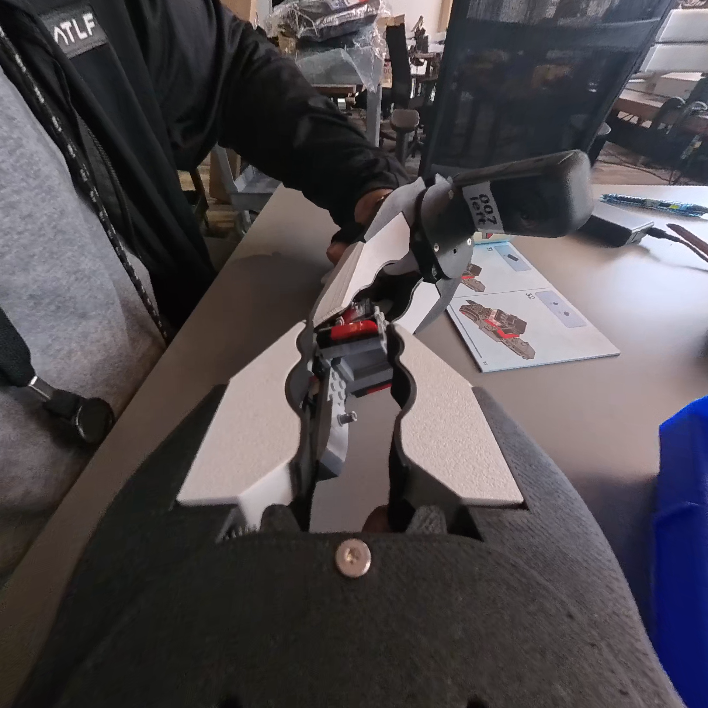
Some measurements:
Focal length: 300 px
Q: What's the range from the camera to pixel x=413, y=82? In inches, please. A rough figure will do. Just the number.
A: 168
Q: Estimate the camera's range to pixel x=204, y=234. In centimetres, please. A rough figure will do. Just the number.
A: 212
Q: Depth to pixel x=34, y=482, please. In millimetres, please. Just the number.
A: 178
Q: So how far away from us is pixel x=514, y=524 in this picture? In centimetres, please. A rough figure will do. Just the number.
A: 6
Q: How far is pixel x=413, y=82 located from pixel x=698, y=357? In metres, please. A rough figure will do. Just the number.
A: 5.64
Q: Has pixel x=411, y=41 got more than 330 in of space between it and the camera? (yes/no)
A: no
